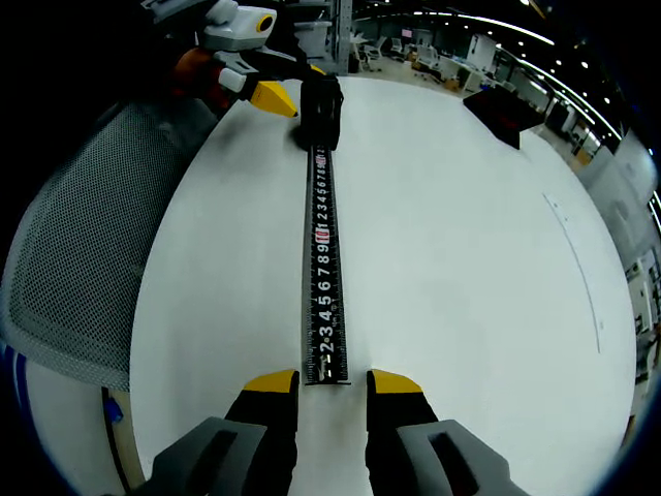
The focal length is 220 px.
Is the surface at <478, 300> less than 0.076 metres out from the lens? Write 1 for yes and 0 for no.
Answer: 0
how far away is the surface at <163, 353> from the blade located at <322, 259>
Answer: About 0.143 metres.
Tell me how far into the scene the surface at <433, 319> sits, measured from the camera.
Answer: About 0.142 metres.
What is the distance between the camera and the blade located at <322, 259>?
Answer: About 0.148 metres.
Checking: how far is the surface at <378, 269> from my camera right now?
Answer: About 0.159 metres.
Which lies at the greater depth: the surface at <399, 279> or the surface at <449, 174>?
Answer: The surface at <449, 174>.
Which object lies further away from the lens, the surface at <163, 353> or the surface at <380, 374>?
Answer: The surface at <163, 353>.
Could you work out the distance between the surface at <478, 300> and the surface at <433, 319>?
Answer: About 0.050 metres.
